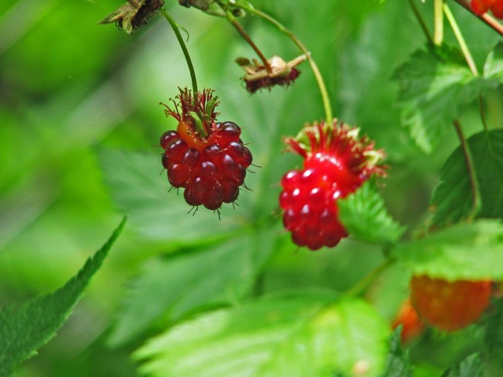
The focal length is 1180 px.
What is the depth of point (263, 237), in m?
0.269
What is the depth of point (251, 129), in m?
0.271
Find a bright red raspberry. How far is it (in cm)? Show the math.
Location: (325, 182)
Endpoints: (297, 244), (350, 128)
Apparent span = √((350 - 297)² + (244 - 128)²) = 128 px
Real span ≈ 2.3 cm
Depth = focal length × real span / apparent span = 1180 × 2.3 / 128 = 21.2 cm
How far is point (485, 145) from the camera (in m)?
0.212
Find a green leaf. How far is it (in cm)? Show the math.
Location: (272, 340)
Endpoints: (134, 354), (387, 331)
Apparent span = √((387 - 134)² + (354 - 331)²) = 254 px
Real span ≈ 4.6 cm
Depth = focal length × real span / apparent span = 1180 × 4.6 / 254 = 21.4 cm
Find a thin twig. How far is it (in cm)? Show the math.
Location: (304, 51)
Endpoints: (240, 3), (332, 121)
Apparent span = √((332 - 240)² + (121 - 3)²) = 150 px
Real span ≈ 2.6 cm
Depth = focal length × real span / apparent span = 1180 × 2.6 / 150 = 20.5 cm
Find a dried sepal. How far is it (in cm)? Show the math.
Location: (269, 73)
Endpoints: (242, 77), (306, 58)
Apparent span = √((306 - 242)² + (77 - 58)²) = 67 px
Real span ≈ 1.1 cm
Depth = focal length × real span / apparent span = 1180 × 1.1 / 67 = 19.4 cm
